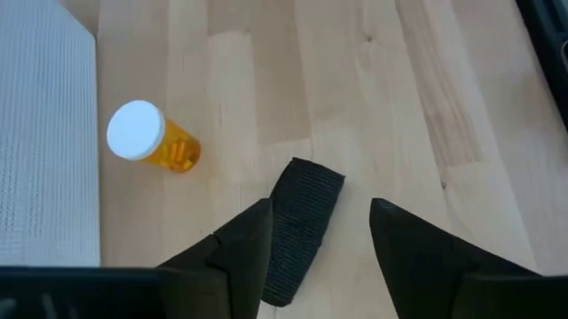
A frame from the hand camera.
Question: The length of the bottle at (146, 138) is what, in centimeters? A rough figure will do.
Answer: 7 centimeters

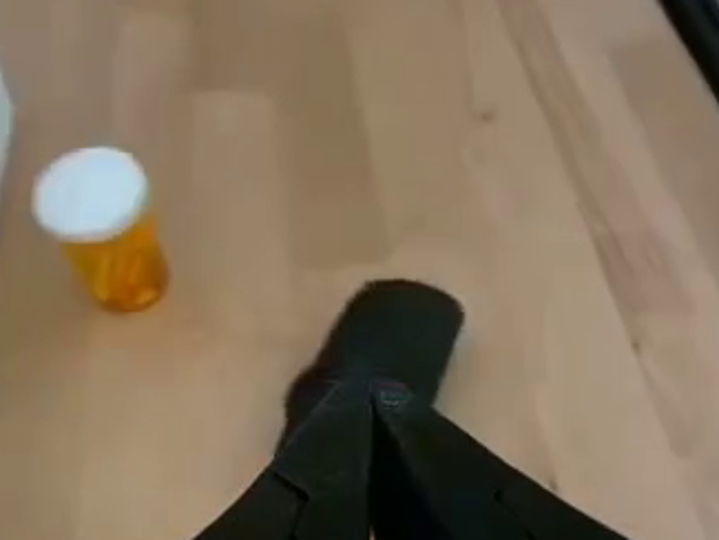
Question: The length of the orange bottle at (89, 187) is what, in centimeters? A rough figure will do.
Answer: 7 centimeters

